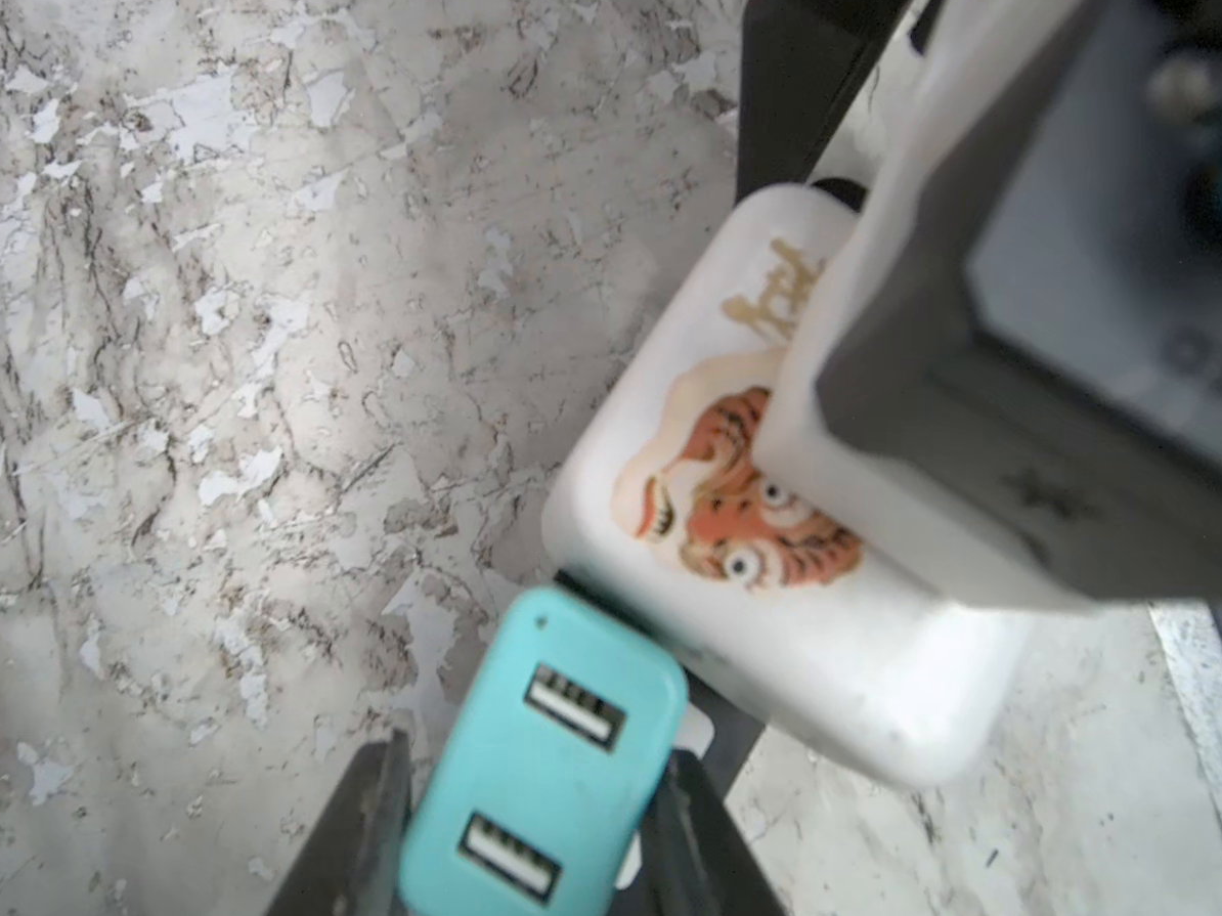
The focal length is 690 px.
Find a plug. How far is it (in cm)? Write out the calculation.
Location: (558, 747)
Edge pixels: (446, 745), (635, 827)
Apparent span = sqrt((635 - 446)**2 + (827 - 745)**2) = 206 px
True span ~ 2.4 cm
Distance = focal length * true span / apparent span = 690 * 2.4 / 206 = 8.0 cm
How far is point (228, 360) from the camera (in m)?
0.185
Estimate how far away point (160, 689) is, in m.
0.171
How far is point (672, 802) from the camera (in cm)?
7.9
